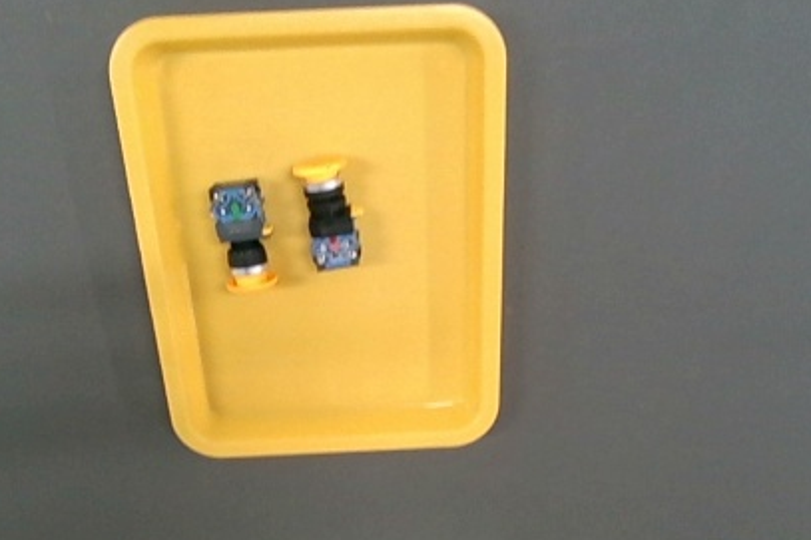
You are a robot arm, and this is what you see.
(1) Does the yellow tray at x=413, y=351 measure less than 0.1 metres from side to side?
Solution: no
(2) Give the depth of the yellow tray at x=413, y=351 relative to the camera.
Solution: It's 63.4 centimetres away.
